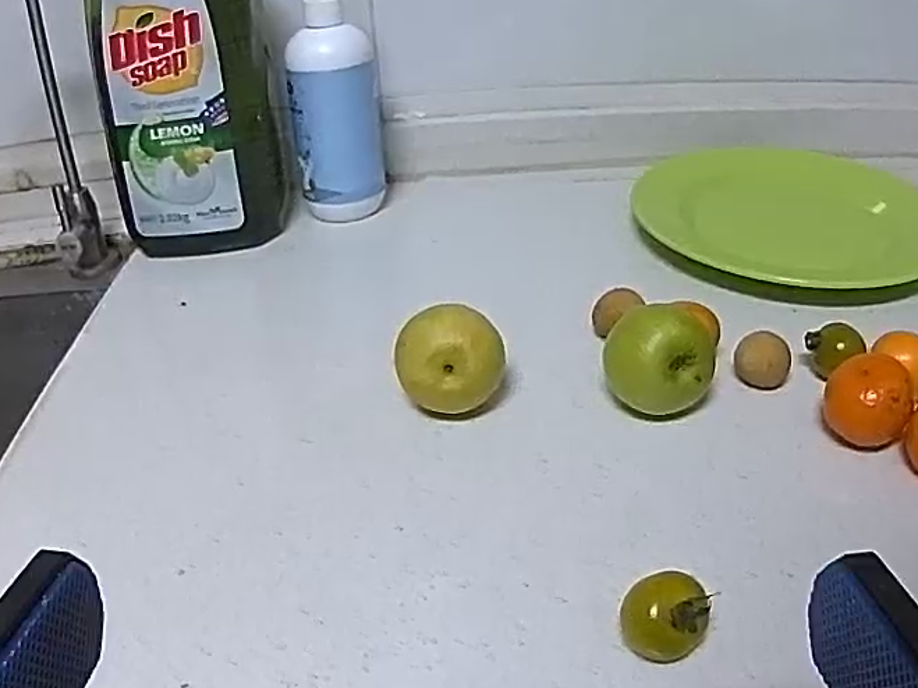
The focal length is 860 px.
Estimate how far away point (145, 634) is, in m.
0.288
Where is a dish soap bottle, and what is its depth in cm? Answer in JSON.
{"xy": [183, 75], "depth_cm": 50.6}
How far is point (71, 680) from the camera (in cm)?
9.3
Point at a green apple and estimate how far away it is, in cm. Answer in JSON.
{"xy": [446, 346], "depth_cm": 37.5}
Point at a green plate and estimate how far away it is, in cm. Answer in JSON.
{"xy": [762, 215], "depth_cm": 56.0}
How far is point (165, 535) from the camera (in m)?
0.335
